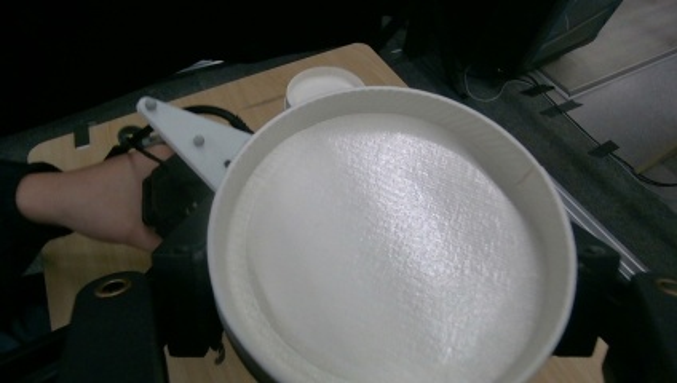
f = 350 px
Input: Taking depth into account, what's the distance between the spot at pixel column 262, row 319 and the spot at pixel column 388, row 205? Tell me briefly.
Output: Straight line: 1.4 inches.
Input: Estimate the distance that separates the spot at pixel column 193, row 161 and the spot at pixel column 259, row 337. Answer in a sentence.
Output: It's about 6.7 inches.
Input: depth check: the spot at pixel column 122, row 259 beyond the spot at pixel column 259, row 337? True or false?
Output: true
Input: how much further is the spot at pixel column 193, row 161 than the spot at pixel column 388, row 205 from the cam
Tell me briefly.
Output: Looks like 5.2 inches.
Input: The spot at pixel column 262, row 319 or the spot at pixel column 232, row 114: which one is farther away from the camera? Tell me briefly.
Output: Looks like the spot at pixel column 232, row 114.
Input: Give me the direct distance from the spot at pixel column 122, row 259 to the spot at pixel column 380, row 110. Answer in a sentence.
Output: I'd say 17.8 inches.
